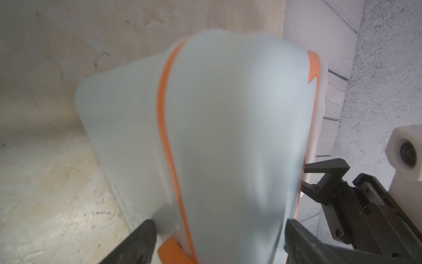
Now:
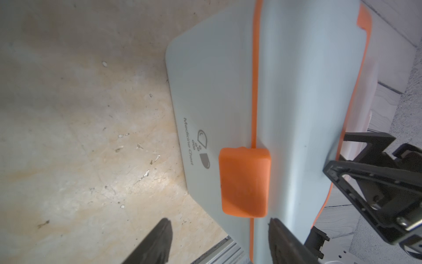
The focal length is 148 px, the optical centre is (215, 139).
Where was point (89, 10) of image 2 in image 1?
out of view
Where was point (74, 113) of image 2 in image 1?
out of view
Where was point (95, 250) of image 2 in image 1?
out of view
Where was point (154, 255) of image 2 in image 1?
on the gripper
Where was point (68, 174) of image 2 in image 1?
out of view
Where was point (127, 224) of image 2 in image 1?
out of view
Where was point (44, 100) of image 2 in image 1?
out of view
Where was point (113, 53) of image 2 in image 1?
out of view
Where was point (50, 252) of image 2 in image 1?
out of view
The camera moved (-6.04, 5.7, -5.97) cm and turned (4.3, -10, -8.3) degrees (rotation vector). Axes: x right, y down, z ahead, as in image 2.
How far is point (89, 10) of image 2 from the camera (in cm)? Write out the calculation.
Match in image 1: out of view, so can't triangulate
Estimated depth ≈ 12.2 cm
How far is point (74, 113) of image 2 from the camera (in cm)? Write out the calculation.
Match in image 1: out of view, so can't triangulate
Estimated depth ≈ 13.0 cm
